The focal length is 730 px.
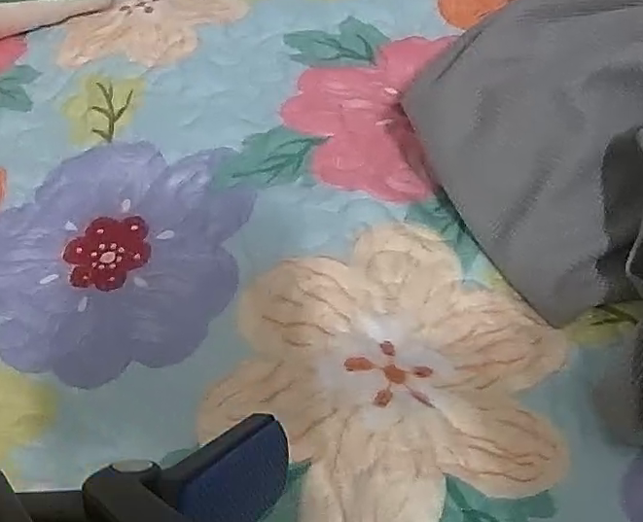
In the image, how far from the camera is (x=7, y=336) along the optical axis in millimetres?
334

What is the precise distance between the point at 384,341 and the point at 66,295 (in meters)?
0.16

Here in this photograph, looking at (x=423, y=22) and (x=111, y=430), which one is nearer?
(x=111, y=430)

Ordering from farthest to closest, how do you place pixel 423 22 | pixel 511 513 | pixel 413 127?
pixel 423 22 → pixel 413 127 → pixel 511 513

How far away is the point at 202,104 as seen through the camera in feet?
1.42

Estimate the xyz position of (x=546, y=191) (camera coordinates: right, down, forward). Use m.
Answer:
(0.103, -0.033, 0.322)

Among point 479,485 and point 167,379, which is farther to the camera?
point 167,379

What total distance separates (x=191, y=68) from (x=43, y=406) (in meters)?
0.24

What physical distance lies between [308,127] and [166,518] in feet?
1.11

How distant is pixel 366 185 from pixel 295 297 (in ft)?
0.26

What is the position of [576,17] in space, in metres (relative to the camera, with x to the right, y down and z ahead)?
(0.128, -0.129, 0.346)

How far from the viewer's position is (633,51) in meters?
0.31

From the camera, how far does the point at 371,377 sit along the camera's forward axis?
0.30 m

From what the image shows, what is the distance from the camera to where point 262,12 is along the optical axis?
1.617 ft

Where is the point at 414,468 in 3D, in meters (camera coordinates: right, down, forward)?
(0.033, 0.078, 0.266)

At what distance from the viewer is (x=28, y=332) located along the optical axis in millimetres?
334

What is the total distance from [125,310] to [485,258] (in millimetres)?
173

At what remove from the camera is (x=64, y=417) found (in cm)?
30.0

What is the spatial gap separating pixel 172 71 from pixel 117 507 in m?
0.40

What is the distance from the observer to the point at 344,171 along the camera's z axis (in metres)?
0.38

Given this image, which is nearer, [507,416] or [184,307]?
[507,416]

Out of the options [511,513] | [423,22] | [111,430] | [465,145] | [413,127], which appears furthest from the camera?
[423,22]

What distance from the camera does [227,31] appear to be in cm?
48.1
